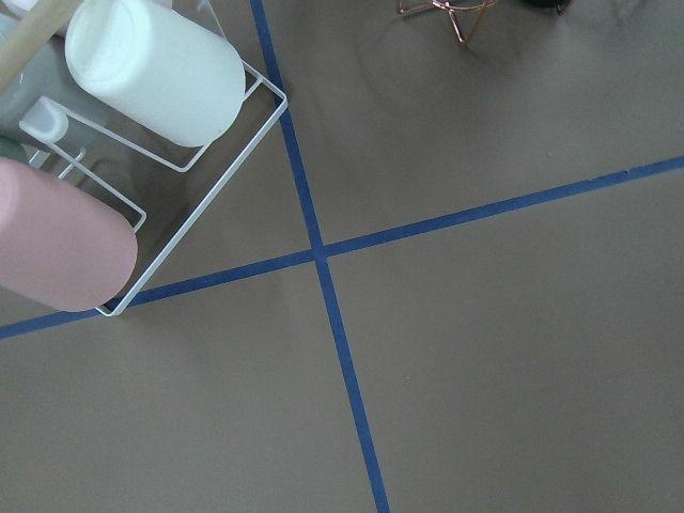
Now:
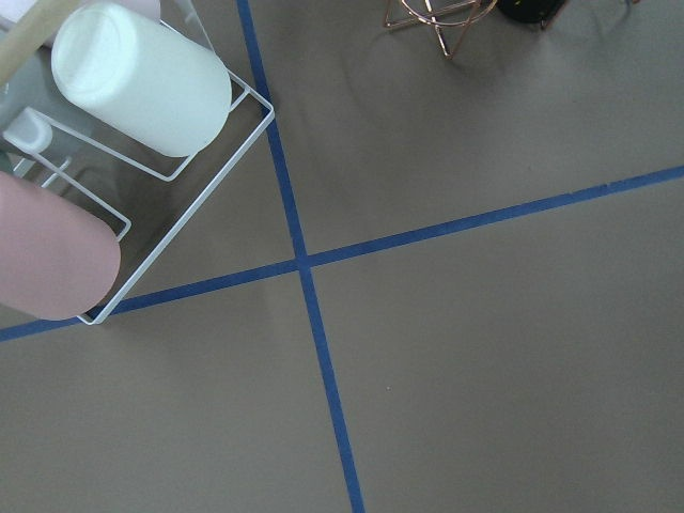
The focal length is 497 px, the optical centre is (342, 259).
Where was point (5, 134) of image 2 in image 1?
[21, 123]
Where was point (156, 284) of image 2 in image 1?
[173, 276]
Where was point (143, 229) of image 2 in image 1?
[159, 220]
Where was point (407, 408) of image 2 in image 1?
[425, 398]
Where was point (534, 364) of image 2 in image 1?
[554, 354]
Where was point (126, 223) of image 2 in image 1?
[142, 215]
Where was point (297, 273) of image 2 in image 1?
[313, 263]
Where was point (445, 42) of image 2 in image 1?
[459, 27]
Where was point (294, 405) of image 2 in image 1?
[311, 395]
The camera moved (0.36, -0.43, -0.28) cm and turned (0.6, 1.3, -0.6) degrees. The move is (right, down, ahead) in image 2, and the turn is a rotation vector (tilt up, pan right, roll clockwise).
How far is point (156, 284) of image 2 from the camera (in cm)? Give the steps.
In image 1: (173, 276)
Lens distortion: small
Without the rotation = (173, 276) rotated by (-0.6, -1.3, 0.6) degrees = (160, 280)
Disparity in x = 160 - 156 = 4 px, too small to triangulate
Depth by eye ≈ 41.6 cm
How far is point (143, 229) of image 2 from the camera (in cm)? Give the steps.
In image 1: (159, 220)
Lens distortion: small
Without the rotation = (159, 220) rotated by (-0.6, -1.3, 0.6) degrees = (147, 223)
Disparity in y = 223 - 229 = -6 px, too small to triangulate
Depth by eye ≈ 42.0 cm
